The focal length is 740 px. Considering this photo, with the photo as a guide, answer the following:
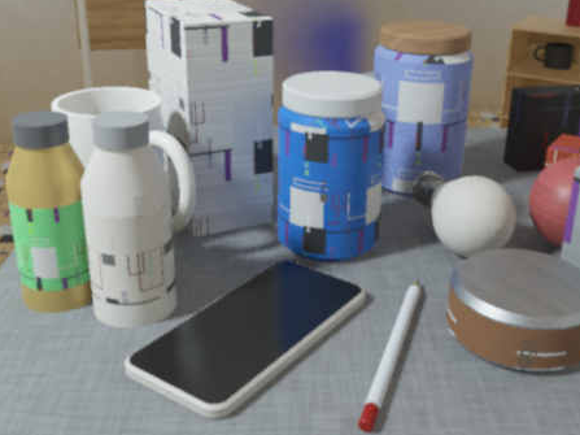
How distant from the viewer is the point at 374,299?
1.518 ft

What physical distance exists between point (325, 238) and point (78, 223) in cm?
15.7

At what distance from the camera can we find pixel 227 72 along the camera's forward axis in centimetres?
49.8

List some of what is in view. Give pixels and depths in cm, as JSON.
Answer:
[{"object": "can", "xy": [524, 310], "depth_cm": 38.6}, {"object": "box", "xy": [216, 105], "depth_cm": 50.4}, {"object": "jar", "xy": [330, 165], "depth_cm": 47.0}, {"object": "bottle", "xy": [127, 223], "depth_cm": 40.7}]

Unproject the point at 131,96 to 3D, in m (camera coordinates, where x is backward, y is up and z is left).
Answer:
(-0.520, 0.084, 0.110)

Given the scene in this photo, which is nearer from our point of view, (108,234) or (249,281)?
(108,234)

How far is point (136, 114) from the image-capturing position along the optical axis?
16.25 inches

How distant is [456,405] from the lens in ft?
1.218

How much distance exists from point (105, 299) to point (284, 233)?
0.134 meters

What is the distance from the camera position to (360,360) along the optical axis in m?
0.406

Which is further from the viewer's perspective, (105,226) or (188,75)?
(188,75)

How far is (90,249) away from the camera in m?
0.424

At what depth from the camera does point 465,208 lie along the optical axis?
48.2 centimetres

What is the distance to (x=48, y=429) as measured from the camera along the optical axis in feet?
1.175

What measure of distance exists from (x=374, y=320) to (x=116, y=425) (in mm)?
160

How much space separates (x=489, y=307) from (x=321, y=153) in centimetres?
14.6

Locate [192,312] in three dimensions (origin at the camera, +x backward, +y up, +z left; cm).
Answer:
(-44.9, -5.7, 5.8)

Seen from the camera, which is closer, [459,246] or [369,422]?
[369,422]
